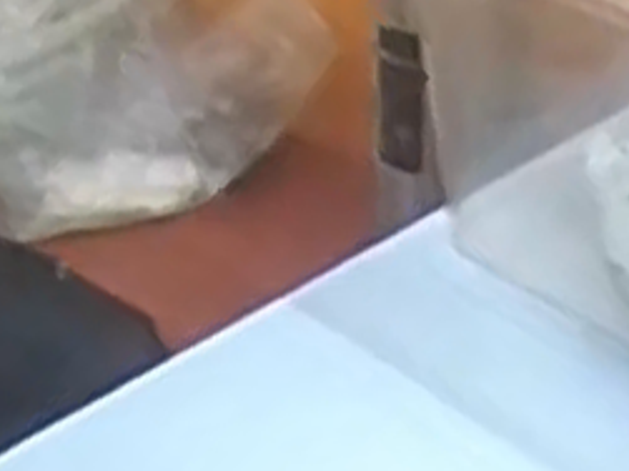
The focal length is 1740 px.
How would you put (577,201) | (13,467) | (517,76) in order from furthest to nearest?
(517,76) → (577,201) → (13,467)

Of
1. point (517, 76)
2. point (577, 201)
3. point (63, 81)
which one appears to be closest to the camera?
point (577, 201)

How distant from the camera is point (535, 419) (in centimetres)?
56.2

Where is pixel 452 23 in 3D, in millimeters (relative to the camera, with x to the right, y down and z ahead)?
(68, -104, 864)

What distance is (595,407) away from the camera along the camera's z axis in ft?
1.867

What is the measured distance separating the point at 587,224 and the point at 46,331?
0.789ft

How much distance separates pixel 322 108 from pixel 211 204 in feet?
0.308

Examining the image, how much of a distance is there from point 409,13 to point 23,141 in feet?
0.936

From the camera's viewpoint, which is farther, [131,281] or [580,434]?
[131,281]

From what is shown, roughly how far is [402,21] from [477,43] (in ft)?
0.127

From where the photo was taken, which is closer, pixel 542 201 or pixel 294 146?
pixel 542 201

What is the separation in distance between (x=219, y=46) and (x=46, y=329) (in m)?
0.359

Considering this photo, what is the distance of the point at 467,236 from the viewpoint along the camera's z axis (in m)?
0.645

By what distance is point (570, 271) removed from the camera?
0.630m

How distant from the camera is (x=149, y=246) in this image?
3.408 ft

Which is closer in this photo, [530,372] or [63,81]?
[530,372]

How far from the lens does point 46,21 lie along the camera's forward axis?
102.9 centimetres

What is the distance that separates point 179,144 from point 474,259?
42.5 centimetres

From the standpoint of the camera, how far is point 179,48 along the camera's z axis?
3.422 feet

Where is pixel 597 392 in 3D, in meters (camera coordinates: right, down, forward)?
(0.091, 0.051, 0.574)

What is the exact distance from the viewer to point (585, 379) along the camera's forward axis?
22.74 inches

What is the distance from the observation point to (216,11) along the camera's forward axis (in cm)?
105.3

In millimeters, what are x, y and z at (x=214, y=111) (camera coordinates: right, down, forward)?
(-61, -76, 1066)
